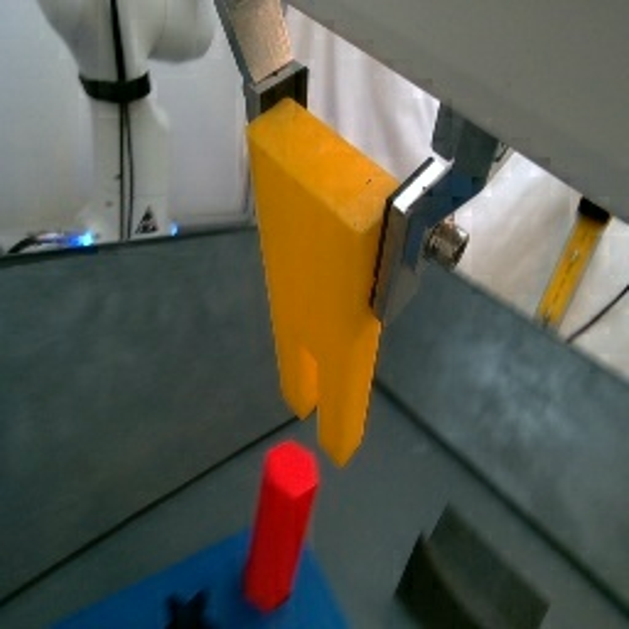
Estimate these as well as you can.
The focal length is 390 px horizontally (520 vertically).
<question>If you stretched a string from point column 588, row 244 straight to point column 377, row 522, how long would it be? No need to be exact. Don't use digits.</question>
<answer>Forty-six centimetres.</answer>
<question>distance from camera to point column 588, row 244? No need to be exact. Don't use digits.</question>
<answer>Fifty-nine centimetres.</answer>
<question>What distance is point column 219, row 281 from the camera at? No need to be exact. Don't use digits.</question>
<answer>Forty-nine centimetres.</answer>
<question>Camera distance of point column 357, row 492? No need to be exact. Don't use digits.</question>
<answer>Forty-nine centimetres.</answer>
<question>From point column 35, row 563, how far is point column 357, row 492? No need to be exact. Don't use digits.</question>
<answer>Thirty-four centimetres.</answer>
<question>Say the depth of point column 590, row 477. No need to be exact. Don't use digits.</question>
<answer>Fifty-one centimetres.</answer>
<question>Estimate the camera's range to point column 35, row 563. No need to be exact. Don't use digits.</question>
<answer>Thirty-three centimetres.</answer>
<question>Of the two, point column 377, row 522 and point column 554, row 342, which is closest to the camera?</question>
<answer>Point column 377, row 522.</answer>
